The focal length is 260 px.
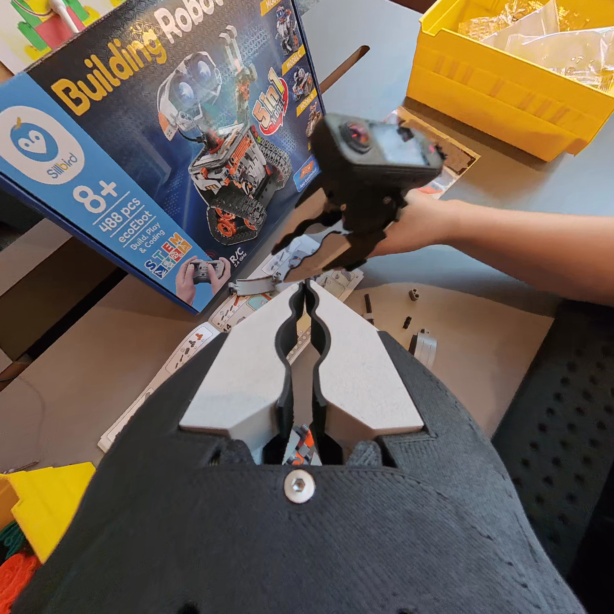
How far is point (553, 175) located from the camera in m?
0.406

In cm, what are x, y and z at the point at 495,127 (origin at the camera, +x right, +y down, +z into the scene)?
(30.5, -29.1, 41.7)

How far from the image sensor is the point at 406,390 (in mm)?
74

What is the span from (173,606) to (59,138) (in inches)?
10.57

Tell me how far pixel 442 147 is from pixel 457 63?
0.107 metres

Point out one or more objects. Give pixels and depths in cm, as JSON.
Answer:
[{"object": "open instruction booklet", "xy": [232, 307], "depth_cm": 34.1}, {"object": "yellow bin", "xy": [498, 83], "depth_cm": 37.0}, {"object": "small grey connector", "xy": [413, 294], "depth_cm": 34.2}, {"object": "black pin", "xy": [407, 321], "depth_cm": 33.4}, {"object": "black axle", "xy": [368, 305], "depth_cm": 34.4}, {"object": "kit box", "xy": [149, 133], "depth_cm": 21.9}]

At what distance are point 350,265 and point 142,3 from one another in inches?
10.37

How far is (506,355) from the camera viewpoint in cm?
32.3

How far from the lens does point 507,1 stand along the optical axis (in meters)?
0.430

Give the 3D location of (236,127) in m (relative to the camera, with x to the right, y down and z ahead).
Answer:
(-0.074, -0.188, 0.269)

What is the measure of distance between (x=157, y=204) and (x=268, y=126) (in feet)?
0.511

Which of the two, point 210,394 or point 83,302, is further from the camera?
point 83,302

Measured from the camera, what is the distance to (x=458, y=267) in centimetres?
36.1

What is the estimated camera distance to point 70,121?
18.3 cm

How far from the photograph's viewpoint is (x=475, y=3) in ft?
1.489

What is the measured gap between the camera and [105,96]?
0.627ft

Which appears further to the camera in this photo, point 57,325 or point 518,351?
point 57,325

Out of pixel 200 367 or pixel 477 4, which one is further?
pixel 477 4
